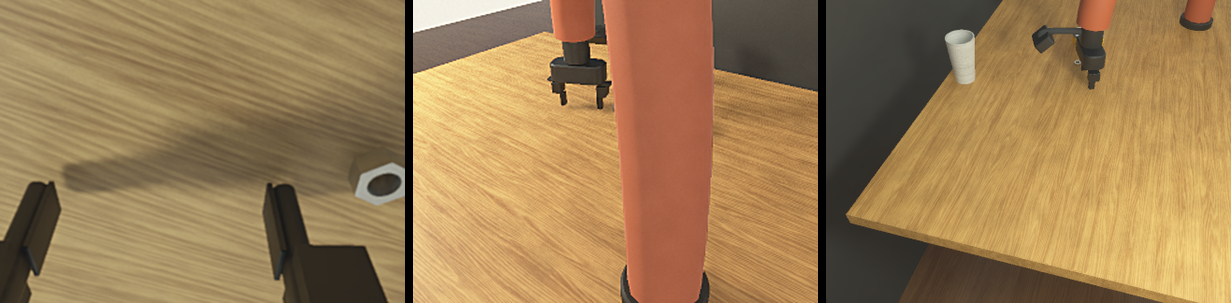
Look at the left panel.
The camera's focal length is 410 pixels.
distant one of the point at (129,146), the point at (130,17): the point at (129,146)
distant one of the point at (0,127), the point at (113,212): the point at (113,212)
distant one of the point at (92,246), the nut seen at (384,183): the point at (92,246)
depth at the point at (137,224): 6 in
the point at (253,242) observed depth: 6 in
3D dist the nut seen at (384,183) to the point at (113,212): 4 in
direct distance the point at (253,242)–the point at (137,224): 2 in
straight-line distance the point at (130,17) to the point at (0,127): 2 in
